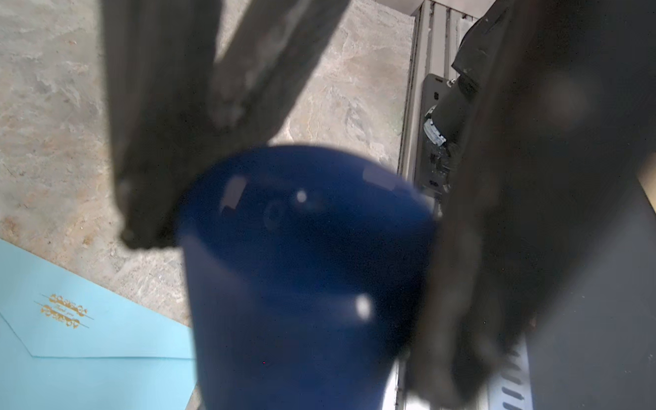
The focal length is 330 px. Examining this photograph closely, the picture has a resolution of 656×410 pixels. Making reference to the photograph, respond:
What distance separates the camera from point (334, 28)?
5.3 centimetres

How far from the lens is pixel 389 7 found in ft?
2.162

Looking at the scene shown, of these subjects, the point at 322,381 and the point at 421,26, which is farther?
the point at 421,26

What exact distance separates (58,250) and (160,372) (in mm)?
125

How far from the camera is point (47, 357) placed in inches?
7.95

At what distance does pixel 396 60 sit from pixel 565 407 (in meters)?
0.426

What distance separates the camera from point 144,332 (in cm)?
23.3

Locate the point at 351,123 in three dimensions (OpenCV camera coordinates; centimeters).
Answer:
(2.4, -9.3, 42.3)

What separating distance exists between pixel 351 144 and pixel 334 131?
0.025 metres

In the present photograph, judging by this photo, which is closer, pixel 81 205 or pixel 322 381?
pixel 322 381

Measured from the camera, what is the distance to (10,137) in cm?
26.2

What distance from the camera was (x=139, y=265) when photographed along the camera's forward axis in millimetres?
254

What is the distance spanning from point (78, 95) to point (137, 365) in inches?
10.44

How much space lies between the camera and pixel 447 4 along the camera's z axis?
2.130 feet

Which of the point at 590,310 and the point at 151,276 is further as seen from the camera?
the point at 590,310

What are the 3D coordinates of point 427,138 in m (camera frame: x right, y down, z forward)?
(0.117, -0.077, 0.441)

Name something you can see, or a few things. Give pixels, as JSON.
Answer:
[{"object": "dark blue tube", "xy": [286, 351]}]

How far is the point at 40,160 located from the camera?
0.262 m
